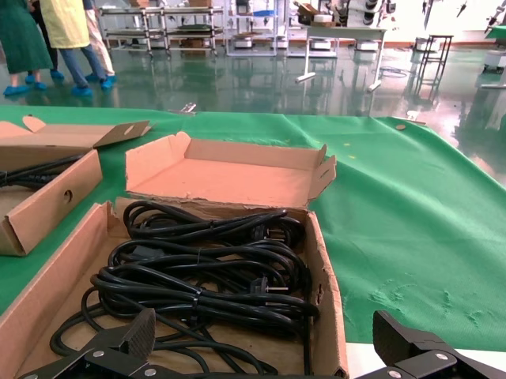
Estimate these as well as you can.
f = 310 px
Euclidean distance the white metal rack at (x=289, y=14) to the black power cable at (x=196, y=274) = 189.4 inches.
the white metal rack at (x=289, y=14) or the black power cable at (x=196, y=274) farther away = The white metal rack.
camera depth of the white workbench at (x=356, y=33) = 110.5 inches.
